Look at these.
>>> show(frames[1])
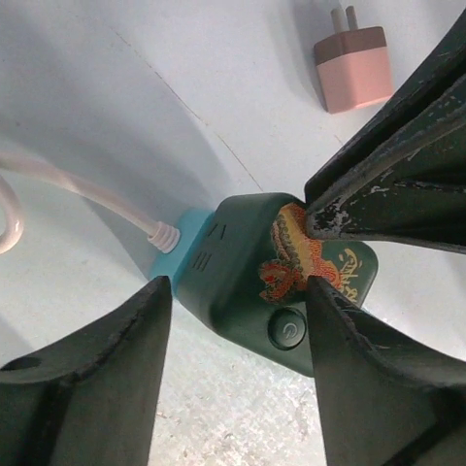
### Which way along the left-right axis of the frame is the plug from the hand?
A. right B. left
A.

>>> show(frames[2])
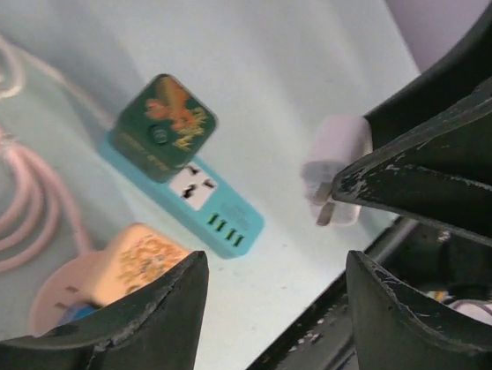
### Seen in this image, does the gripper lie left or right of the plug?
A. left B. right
A.

